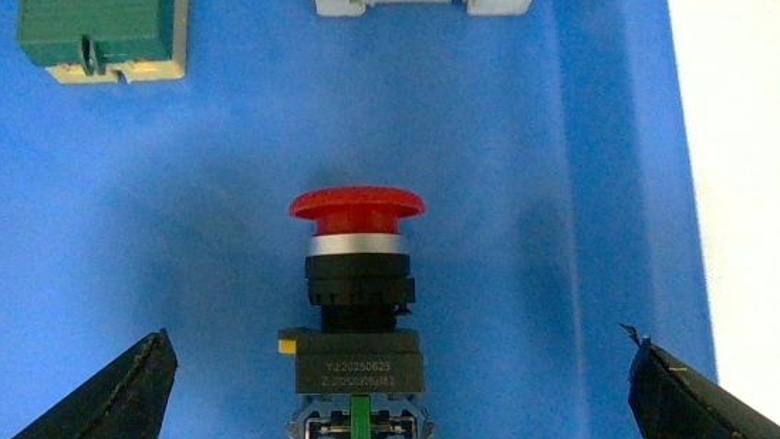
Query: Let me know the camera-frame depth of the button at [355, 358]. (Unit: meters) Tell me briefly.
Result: Around 0.141 m.
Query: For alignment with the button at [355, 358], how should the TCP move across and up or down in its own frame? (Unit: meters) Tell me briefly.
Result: Move the gripper 0.006 m left and 0.031 m down.
